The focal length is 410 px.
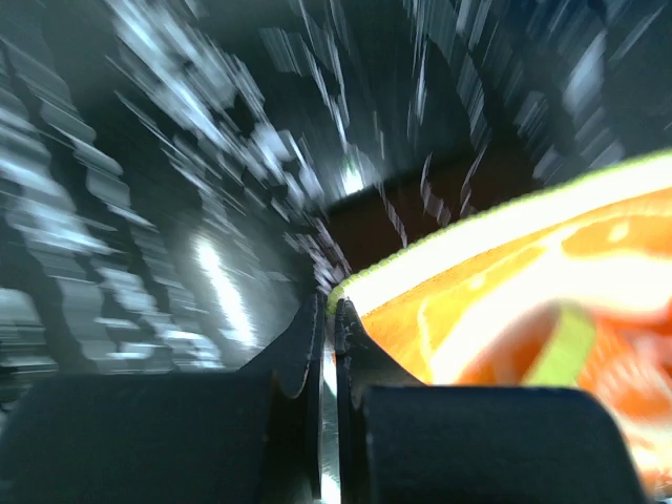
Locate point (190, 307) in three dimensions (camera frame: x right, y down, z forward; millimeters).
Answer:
(-87, 30, 242)

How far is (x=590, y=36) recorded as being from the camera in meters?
0.225

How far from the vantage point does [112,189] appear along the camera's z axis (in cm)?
22.0

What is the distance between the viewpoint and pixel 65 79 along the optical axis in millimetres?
203

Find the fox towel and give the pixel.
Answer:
(504, 273)

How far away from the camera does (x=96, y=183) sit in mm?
218

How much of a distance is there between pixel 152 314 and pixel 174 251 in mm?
41

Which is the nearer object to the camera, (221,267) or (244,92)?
(244,92)

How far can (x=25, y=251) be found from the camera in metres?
0.223

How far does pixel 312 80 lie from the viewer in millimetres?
216

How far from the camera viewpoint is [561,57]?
22.6 centimetres

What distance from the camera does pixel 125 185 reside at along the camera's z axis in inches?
8.65

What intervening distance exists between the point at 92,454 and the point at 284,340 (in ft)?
0.224

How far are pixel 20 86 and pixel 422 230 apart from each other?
22.4cm

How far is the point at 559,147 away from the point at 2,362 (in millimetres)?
352

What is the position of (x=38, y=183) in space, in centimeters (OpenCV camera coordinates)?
(-15.9, -3.9, 21.5)
